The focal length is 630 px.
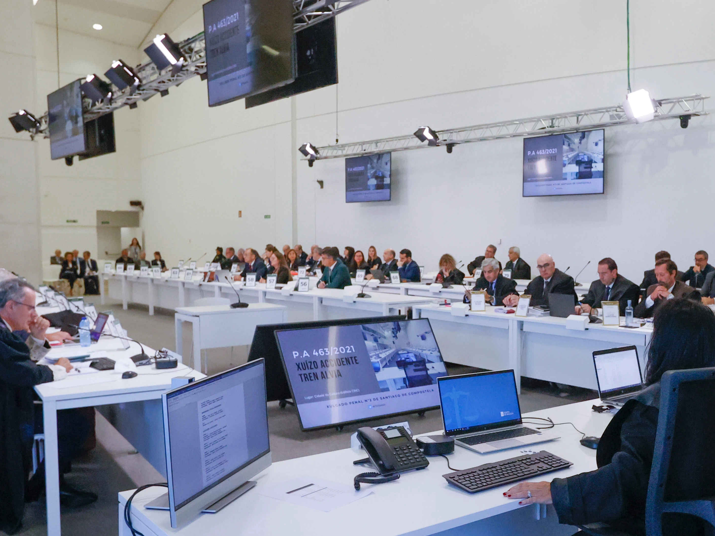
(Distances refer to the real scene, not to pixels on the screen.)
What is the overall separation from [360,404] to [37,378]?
154 centimetres

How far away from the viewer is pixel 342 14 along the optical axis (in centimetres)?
1295

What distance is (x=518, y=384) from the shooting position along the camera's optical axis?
5.21 meters

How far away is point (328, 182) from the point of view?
13195mm

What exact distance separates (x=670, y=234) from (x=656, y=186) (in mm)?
679

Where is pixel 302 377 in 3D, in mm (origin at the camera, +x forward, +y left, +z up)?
(3341, 289, -581)

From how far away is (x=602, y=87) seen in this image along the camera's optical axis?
8.88 meters

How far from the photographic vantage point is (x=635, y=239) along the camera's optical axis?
8.60m

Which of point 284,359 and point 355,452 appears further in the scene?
point 284,359

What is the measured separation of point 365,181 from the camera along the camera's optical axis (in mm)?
12099

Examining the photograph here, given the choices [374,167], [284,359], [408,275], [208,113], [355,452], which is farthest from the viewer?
[208,113]

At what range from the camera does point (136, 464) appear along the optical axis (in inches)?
156

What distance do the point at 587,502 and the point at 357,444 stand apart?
31.9 inches

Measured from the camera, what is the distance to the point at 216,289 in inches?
374

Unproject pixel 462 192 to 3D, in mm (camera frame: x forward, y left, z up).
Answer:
(10775, -1817, 1302)

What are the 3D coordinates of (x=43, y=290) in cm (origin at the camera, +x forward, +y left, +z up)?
(807, 390, -27)

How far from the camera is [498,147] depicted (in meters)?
10.1

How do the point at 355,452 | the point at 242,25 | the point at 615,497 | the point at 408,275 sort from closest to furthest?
the point at 615,497 < the point at 355,452 < the point at 242,25 < the point at 408,275

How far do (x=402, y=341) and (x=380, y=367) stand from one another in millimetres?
219

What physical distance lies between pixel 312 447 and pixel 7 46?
29.2 ft

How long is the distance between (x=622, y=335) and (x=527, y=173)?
207 inches

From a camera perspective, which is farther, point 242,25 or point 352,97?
point 352,97

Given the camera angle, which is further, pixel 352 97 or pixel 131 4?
pixel 131 4
